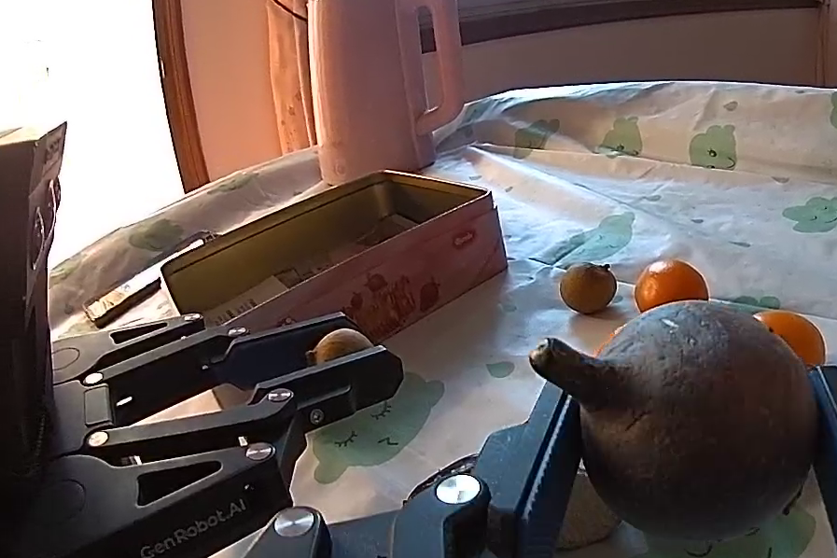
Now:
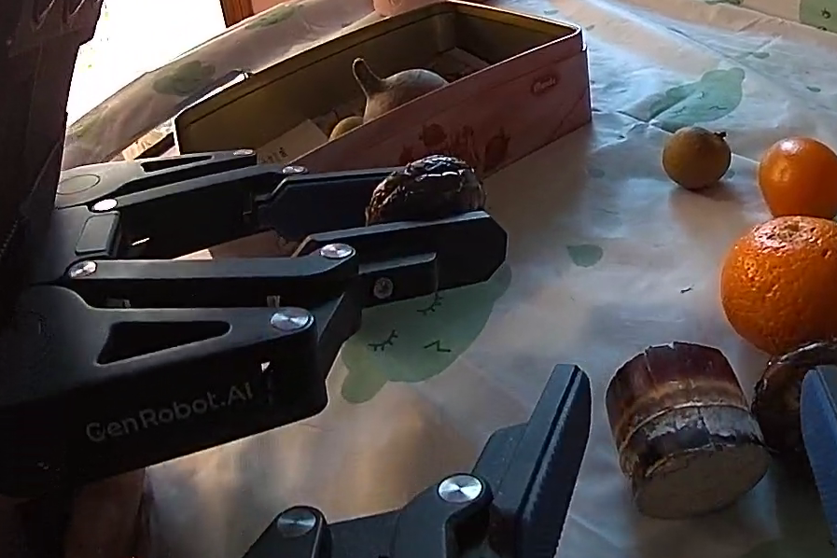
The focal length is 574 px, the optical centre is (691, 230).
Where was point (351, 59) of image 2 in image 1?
[306, 223]
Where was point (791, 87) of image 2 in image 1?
[677, 221]
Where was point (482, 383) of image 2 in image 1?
[422, 464]
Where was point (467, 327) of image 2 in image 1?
[409, 426]
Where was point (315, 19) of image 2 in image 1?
[270, 186]
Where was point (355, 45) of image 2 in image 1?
[307, 211]
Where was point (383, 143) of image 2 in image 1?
[329, 293]
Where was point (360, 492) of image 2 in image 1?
hidden
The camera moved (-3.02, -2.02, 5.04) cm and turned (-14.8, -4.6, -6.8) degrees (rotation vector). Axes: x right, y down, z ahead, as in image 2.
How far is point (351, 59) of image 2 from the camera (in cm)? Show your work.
In image 1: (306, 223)
Lens distortion: too large to triangulate
Estimated depth ≈ 30.1 cm
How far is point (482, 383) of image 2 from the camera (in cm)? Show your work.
In image 1: (422, 464)
Lens distortion: too large to triangulate
Estimated depth ≈ 15.7 cm
